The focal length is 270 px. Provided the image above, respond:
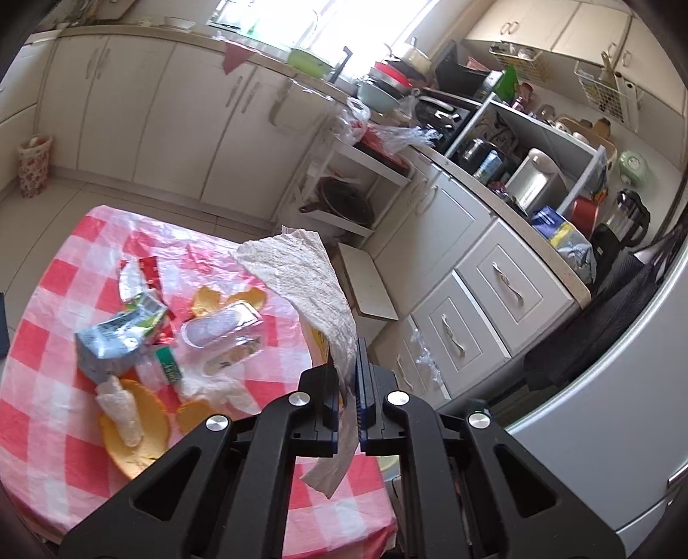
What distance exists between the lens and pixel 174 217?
1.004m

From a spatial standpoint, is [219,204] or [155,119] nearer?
[155,119]

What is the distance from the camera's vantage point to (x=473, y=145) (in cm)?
96.7

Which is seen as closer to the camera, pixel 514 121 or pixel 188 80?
pixel 188 80

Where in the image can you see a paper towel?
(305, 280)

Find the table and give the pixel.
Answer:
[52,301]

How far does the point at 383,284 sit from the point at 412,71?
47.87 inches

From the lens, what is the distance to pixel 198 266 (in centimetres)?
38.4

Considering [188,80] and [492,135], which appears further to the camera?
[492,135]

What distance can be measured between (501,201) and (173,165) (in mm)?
1266

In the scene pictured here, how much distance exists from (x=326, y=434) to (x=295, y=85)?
39.08 inches

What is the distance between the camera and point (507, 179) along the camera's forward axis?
899 mm

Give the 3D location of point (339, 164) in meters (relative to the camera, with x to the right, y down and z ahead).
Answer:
(-0.014, -0.516, 1.117)

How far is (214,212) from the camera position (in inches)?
44.70

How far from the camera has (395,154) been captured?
0.990m

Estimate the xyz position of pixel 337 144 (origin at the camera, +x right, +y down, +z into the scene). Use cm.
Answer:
(-1.6, -47.4, 84.5)

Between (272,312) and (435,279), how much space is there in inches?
23.66

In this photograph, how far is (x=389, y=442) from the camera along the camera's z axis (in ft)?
0.208

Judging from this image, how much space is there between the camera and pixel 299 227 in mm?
1092
